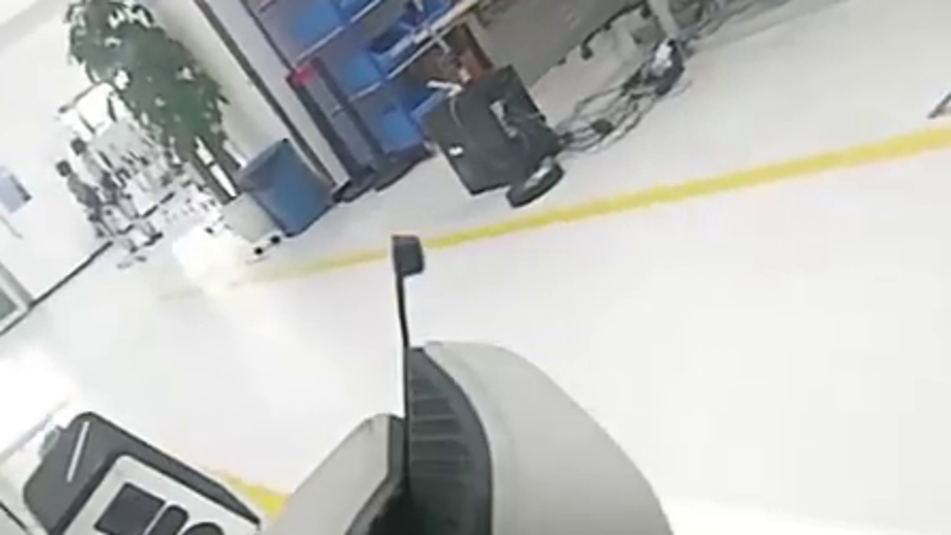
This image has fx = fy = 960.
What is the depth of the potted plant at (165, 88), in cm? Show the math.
True span ≈ 113.0 cm
Edges: (73, 3), (229, 148)
Span in the image = sqrt((229 - 73)^2 + (148 - 3)^2) = 213 px
Distance from the camera = focal length * true span / span in the image = 960 * 113.0 / 213 = 509.3 cm
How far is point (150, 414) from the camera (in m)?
4.395
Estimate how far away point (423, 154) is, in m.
5.080
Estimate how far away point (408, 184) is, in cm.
497.4
